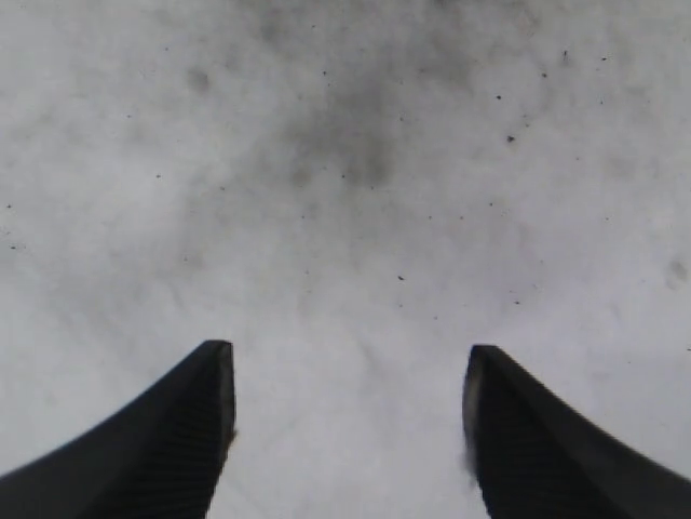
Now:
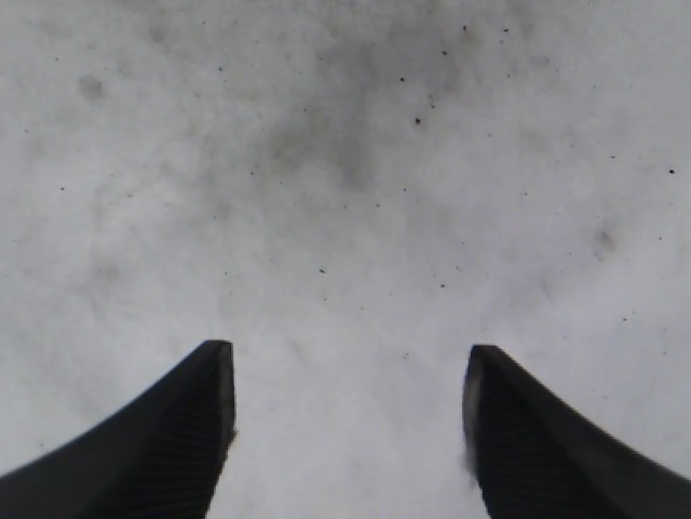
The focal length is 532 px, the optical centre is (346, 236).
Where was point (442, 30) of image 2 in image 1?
[543, 53]
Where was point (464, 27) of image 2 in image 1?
[565, 52]
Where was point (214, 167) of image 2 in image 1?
[308, 167]
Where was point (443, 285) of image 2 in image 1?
[517, 302]
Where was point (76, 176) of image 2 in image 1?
[173, 165]
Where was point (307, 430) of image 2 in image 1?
[370, 434]
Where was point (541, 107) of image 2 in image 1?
[631, 136]
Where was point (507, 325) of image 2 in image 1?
[577, 347]
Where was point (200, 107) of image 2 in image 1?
[301, 108]
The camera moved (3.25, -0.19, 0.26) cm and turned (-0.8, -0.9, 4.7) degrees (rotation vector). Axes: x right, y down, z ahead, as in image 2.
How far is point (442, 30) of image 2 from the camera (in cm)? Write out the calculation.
In image 1: (543, 53)
Lens distortion: small
Corrected for the turn = (543, 53) rotated by (0.8, 0.9, -4.7) degrees = (537, 27)
Shift in x = 537 - 442 = 95 px
Pixels from centre = 537 - 346 = 191 px
Depth = (focal length * move right - pixels from centre * move ahead) / shift = (532 * 3.25 - 191 * 0.26) / 95 = (1729 - 49.66) / 95 = 1679.34 / 95 = 17.7 cm
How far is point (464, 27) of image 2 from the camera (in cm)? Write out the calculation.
In image 1: (565, 52)
Lens distortion: small
Corrected for the turn = (565, 52) rotated by (0.8, 0.9, -4.7) degrees = (560, 25)
Shift in x = 560 - 464 = 96 px
Pixels from centre = 560 - 346 = 214 px
Depth = (focal length * move right - pixels from centre * move ahead) / shift = (532 * 3.25 - 214 * 0.26) / 96 = (1729 - 55.64) / 96 = 1673.36 / 96 = 17.4 cm
